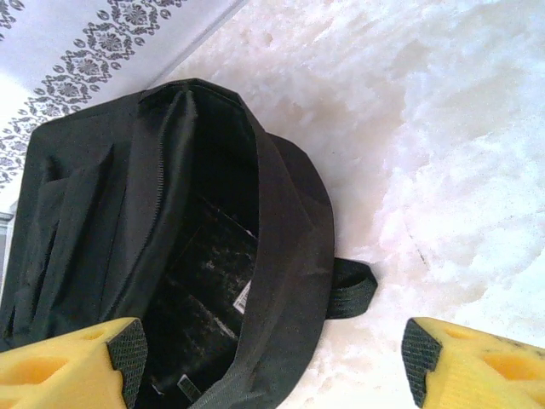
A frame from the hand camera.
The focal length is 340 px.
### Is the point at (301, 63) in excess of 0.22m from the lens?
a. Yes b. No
a.

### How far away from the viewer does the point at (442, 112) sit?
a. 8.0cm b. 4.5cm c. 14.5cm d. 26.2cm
d.

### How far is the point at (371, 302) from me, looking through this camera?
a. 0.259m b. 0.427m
a.

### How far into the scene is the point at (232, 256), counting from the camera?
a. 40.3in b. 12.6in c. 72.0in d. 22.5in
b.

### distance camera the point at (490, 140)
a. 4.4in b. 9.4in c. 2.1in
b.

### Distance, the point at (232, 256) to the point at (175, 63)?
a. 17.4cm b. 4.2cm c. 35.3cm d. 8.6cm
c.

